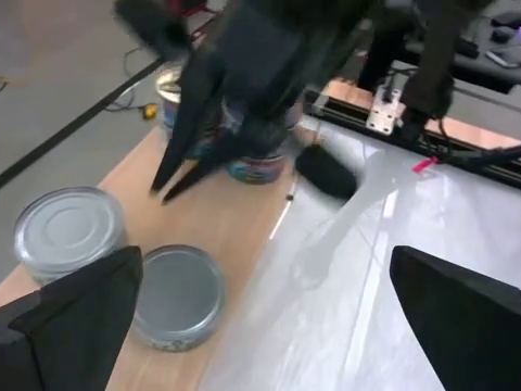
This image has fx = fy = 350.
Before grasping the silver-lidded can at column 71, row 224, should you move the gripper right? no
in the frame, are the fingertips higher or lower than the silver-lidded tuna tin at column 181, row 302 higher
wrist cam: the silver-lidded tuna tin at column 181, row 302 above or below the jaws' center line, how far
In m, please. down by 0.114 meters
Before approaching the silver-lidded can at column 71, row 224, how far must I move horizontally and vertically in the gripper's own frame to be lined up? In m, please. left by 0.145 meters and down by 0.061 meters
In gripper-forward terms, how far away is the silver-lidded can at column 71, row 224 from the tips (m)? about 0.164 meters
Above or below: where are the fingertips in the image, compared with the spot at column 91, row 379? above
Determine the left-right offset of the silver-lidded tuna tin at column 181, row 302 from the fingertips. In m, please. left by 0.053 meters
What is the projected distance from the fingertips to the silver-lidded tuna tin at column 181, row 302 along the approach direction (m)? about 0.134 meters
